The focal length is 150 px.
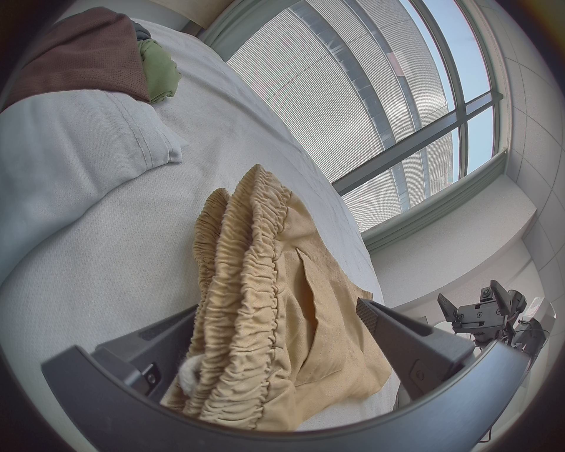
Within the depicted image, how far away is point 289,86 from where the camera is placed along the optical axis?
2.612ft

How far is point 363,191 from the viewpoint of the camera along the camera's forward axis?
136.1cm

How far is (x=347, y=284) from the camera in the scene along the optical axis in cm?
24.3

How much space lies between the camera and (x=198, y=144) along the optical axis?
0.164 m

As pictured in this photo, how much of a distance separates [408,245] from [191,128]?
2.281 meters

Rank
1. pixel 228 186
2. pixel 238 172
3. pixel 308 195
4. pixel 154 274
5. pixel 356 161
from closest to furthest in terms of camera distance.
pixel 154 274
pixel 228 186
pixel 238 172
pixel 308 195
pixel 356 161

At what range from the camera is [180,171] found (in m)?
0.129

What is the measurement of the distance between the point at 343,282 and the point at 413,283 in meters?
1.947

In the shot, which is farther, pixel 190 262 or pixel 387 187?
pixel 387 187

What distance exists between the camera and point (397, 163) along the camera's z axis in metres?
1.103

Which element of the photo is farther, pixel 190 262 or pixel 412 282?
pixel 412 282

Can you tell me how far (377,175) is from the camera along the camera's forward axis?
4.052 ft

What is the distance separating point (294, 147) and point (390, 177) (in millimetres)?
1184

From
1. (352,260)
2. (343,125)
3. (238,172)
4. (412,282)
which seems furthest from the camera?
(412,282)

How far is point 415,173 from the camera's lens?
117.9 centimetres

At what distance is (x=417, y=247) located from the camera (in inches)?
59.58

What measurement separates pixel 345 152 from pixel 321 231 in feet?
3.656

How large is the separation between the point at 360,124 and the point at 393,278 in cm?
173.1

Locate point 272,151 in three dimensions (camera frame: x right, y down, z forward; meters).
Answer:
(-0.024, -0.187, 0.358)

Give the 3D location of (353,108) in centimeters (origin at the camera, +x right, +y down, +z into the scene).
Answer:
(53.1, -88.1, 89.3)

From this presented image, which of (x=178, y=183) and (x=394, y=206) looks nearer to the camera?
(x=178, y=183)

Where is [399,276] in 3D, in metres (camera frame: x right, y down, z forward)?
(1.433, 0.605, 1.537)

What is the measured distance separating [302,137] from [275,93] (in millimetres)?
384
